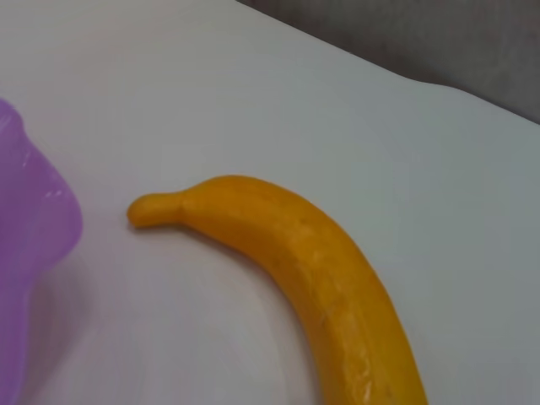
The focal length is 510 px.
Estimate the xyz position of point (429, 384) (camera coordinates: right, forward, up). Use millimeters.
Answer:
(70, 234, -82)

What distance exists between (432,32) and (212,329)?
0.344 meters

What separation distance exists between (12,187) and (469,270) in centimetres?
23.8

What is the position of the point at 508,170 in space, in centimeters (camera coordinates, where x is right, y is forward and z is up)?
(17.4, 38.5, 2.5)

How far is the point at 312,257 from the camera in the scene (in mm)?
224

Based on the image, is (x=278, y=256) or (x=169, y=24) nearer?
(x=278, y=256)

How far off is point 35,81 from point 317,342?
0.821 feet

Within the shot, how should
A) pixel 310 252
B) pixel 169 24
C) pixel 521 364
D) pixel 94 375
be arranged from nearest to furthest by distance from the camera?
pixel 94 375, pixel 310 252, pixel 521 364, pixel 169 24

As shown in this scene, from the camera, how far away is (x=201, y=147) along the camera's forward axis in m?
0.321

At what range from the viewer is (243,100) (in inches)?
14.61

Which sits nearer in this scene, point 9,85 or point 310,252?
point 310,252

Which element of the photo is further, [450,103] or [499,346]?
[450,103]

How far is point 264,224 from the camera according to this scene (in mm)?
241

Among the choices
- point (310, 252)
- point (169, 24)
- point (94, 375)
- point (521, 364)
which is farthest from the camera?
point (169, 24)

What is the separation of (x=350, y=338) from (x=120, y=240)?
12.4cm

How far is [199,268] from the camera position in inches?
9.89

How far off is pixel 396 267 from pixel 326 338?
96 mm

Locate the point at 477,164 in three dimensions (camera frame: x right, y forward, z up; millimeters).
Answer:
(149, 380, 29)

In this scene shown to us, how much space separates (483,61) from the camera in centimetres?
44.1

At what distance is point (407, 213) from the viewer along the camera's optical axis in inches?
12.60

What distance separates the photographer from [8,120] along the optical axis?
21.5 centimetres

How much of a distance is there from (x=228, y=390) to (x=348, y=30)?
37.7cm

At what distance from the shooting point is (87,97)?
0.331 metres
